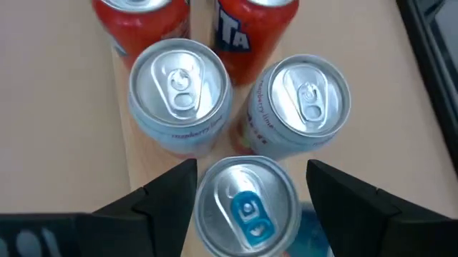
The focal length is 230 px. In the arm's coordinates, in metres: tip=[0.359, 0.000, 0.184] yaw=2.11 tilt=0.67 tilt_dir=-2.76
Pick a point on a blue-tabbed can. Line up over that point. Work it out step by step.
Blue-tabbed can: at (246, 203)
Where the gripper would land: (255, 168)
Gap right in the image: about -0.005 m
Gap up in the image: about -0.016 m
Image right, in the arm's axes = (cos(yaw), sin(yaw)) = (cos(2.11), sin(2.11)) = (-0.513, 0.858)
Image up, in the arm's axes = (-sin(yaw), cos(yaw)) = (-0.858, -0.513)
Move = gap right * image right + gap up * image up = -0.005 * (-0.513, 0.858) + (-0.016) * (-0.858, -0.513) = (0.016, 0.004) m
New position = tip + move = (0.359, 0.000) + (0.016, 0.004) = (0.375, 0.004) m
Length of the move = sqrt(0.016^2 + 0.004^2) = 0.016 m
Lined up to begin with (within 0.02 m)? 0.016 < 0.02, so yes
